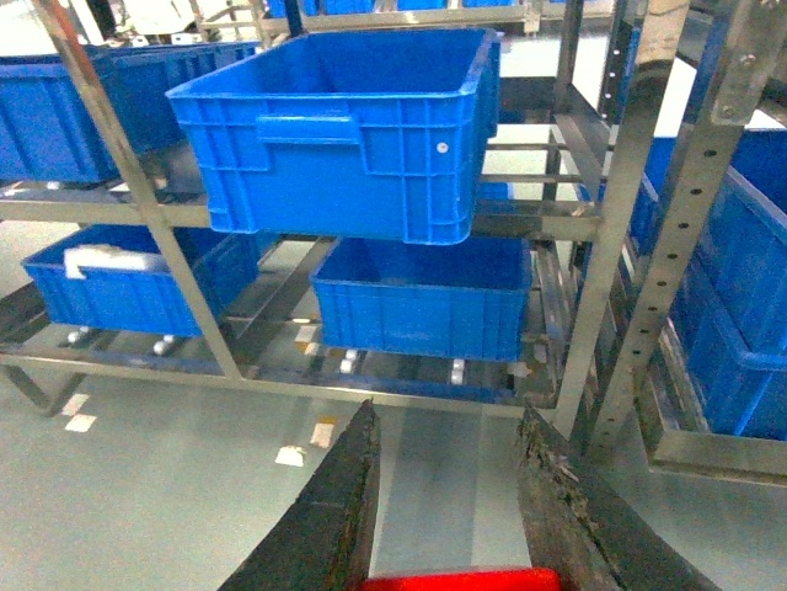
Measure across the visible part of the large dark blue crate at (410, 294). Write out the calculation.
Real size ~ 41.4 cm
Endpoints: (314, 289), (526, 301)
Size in the image = sqrt((526 - 314)**2 + (301 - 289)**2) = 212 px
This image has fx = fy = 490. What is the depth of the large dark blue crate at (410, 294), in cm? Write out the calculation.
Distance from the camera = focal length * real size / size in the image = 490 * 41.4 / 212 = 95.7 cm
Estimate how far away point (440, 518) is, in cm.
104.6
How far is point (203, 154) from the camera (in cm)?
55.1
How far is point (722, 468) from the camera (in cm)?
78.0
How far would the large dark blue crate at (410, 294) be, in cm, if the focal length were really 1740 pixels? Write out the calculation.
Distance from the camera = focal length * real size / size in the image = 1740 * 41.4 / 212 = 339.8 cm
